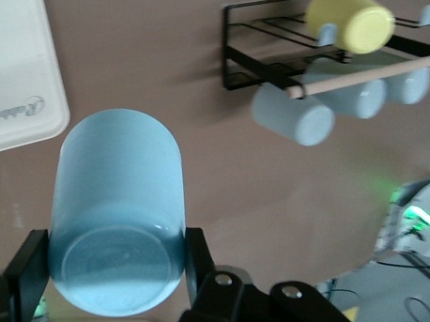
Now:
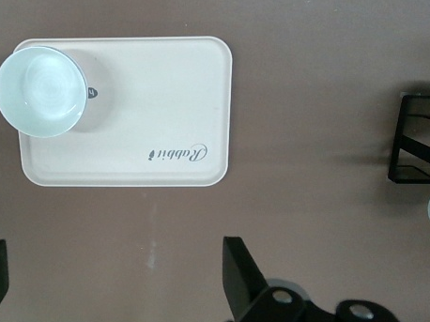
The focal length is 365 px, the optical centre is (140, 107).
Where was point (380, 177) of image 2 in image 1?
[216, 87]
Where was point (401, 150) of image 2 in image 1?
[228, 60]
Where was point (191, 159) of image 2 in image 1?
[29, 113]
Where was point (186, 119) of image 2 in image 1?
[9, 74]
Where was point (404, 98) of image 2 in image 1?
[224, 9]
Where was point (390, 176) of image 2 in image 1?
[224, 85]
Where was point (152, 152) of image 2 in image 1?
out of view
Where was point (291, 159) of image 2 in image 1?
[131, 89]
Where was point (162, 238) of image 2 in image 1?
[22, 198]
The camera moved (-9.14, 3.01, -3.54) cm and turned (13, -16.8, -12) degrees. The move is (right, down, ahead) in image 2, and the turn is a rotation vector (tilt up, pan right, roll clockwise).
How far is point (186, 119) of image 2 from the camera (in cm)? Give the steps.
Same point in image 1: (9, 74)
Lens distortion: small
Corrected for the turn = (9, 74) rotated by (-13, 16.8, 12) degrees = (122, 142)
Parallax in x = 122 − 186 = -64 px
Pixels from centre = 122 − 140 = -18 px
Depth = (focal length × move right − pixels from centre × move ahead) / parallax = (365 × (-9.14) − (-18) × (-3.54)) / (-64) = (-3336.1 − 63.72) / (-64) = -3399.82 / (-64) = 53.1 cm
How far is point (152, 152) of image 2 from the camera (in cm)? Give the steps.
Same point in image 1: out of view, so can't triangulate
Depth by eye ≈ 54.1 cm
